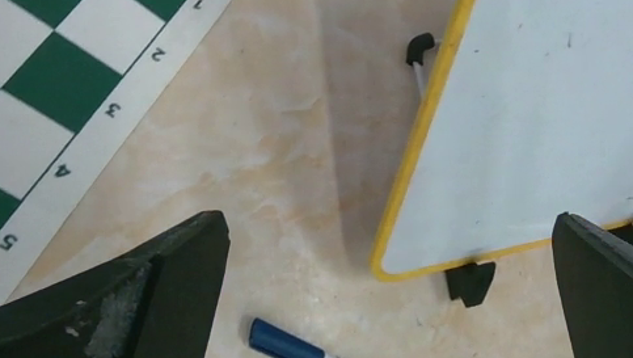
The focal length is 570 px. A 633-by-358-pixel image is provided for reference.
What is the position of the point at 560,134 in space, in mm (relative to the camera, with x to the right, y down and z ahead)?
(129, -23, 286)

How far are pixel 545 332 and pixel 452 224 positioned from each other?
137 millimetres

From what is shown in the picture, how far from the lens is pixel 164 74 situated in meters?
0.302

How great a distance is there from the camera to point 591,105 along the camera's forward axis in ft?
0.923

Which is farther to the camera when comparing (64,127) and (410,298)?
(410,298)

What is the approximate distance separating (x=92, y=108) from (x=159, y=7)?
6.5 centimetres

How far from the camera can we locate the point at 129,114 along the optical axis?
292 mm

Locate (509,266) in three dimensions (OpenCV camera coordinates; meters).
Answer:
(0.130, 0.059, 0.370)

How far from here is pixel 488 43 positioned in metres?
0.224

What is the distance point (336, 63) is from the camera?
13.49 inches

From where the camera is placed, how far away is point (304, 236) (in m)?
0.319

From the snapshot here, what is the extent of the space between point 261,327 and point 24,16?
187mm

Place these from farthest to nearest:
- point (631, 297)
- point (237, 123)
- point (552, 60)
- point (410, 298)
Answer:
point (410, 298)
point (237, 123)
point (552, 60)
point (631, 297)

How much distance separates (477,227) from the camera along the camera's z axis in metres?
0.313

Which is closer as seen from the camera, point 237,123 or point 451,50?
point 451,50

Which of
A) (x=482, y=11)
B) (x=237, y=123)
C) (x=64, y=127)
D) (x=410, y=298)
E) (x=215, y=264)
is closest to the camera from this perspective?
(x=215, y=264)

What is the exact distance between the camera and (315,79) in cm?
33.6

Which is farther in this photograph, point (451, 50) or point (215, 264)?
point (451, 50)

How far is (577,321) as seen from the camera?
0.115 metres

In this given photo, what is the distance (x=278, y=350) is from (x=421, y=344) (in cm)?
9.2

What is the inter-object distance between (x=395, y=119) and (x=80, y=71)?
0.579ft

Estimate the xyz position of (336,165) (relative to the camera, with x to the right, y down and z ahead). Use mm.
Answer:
(12, -8, 332)

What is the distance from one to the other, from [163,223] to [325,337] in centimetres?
10.6
